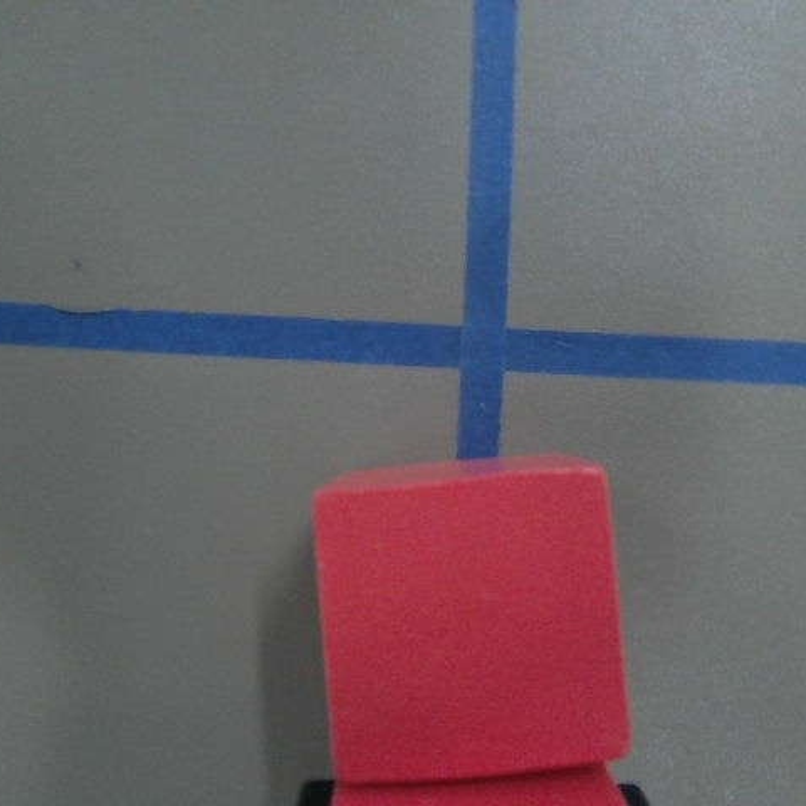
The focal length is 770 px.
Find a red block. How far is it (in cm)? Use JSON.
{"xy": [469, 583], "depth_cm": 13.2}
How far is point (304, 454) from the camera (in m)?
0.181
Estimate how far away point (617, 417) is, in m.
0.179
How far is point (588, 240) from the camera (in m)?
0.180
